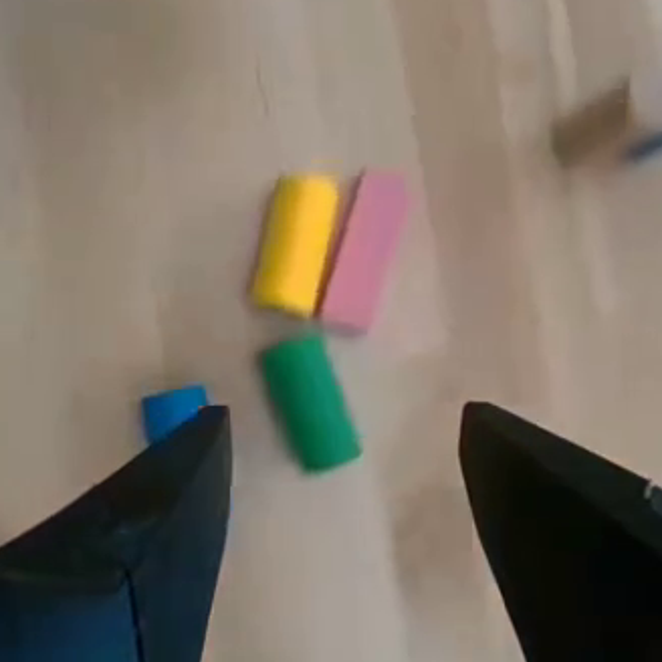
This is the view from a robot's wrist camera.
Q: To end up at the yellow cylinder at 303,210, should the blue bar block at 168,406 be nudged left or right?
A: right
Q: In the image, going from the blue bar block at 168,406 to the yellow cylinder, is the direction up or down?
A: up
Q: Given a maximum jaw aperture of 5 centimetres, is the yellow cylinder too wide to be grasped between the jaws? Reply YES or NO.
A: NO
